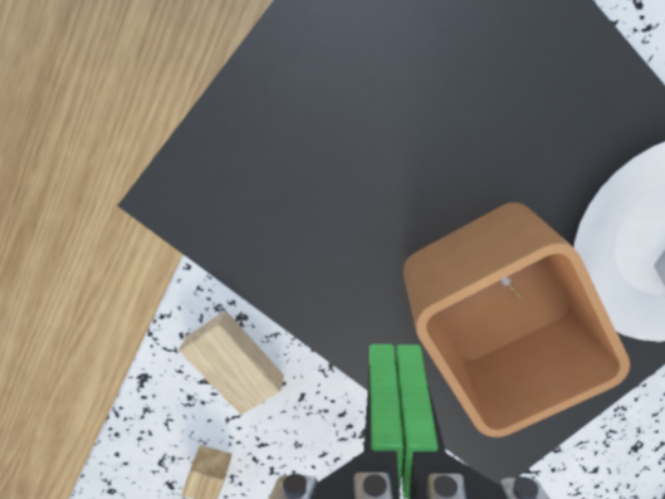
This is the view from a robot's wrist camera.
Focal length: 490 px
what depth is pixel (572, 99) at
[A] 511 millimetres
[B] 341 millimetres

[B]

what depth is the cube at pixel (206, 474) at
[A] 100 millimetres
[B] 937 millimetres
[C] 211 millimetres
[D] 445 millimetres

[D]

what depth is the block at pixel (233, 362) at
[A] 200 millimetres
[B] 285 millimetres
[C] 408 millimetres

[C]

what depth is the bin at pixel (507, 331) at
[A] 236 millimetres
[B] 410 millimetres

[B]

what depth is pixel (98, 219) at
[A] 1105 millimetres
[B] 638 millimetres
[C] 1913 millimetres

[A]

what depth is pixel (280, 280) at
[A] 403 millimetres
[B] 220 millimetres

[A]

